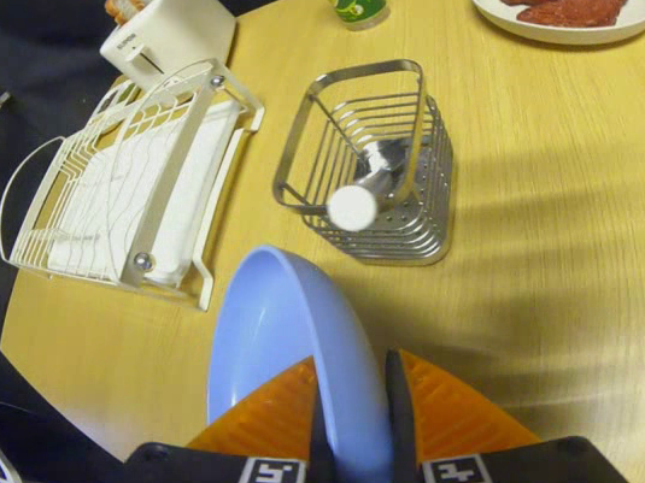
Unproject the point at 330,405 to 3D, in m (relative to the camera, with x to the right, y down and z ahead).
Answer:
(0.001, 0.051, 0.099)

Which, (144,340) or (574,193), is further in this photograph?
(144,340)

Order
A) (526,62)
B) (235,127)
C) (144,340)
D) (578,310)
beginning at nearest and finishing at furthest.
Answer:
(578,310)
(526,62)
(144,340)
(235,127)

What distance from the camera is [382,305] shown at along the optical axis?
248 mm

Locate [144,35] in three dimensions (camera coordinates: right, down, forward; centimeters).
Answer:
(-22.8, -27.6, 38.3)

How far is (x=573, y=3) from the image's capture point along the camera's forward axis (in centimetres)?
23.8

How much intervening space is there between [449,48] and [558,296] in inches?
10.76

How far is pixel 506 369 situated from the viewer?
0.615 feet

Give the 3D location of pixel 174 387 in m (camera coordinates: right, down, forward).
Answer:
(-0.134, 0.152, 0.314)

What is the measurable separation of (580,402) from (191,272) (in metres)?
0.33

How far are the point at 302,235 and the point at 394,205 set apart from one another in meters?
0.14

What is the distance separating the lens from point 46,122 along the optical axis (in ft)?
2.99

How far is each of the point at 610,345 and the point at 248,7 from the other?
79.2cm

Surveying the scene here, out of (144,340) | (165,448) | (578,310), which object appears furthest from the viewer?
(144,340)

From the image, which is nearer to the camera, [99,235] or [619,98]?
[619,98]

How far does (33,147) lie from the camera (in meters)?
0.89

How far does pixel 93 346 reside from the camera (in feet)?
1.34

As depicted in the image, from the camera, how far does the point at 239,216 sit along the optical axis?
35.7cm

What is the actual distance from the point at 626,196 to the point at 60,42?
3.618 feet

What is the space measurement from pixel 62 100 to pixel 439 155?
1138 millimetres

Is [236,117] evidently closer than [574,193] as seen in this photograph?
No

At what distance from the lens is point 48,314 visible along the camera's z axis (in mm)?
505

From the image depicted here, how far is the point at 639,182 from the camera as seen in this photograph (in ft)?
0.60
